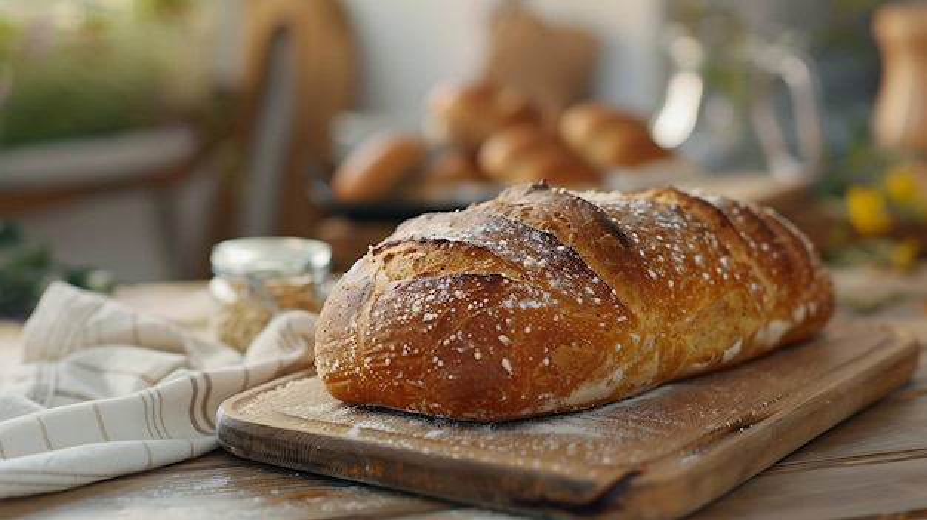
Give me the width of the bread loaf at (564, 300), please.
about 0.12 meters
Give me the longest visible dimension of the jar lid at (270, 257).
about 0.08 meters
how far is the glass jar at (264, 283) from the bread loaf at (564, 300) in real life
about 0.27 meters
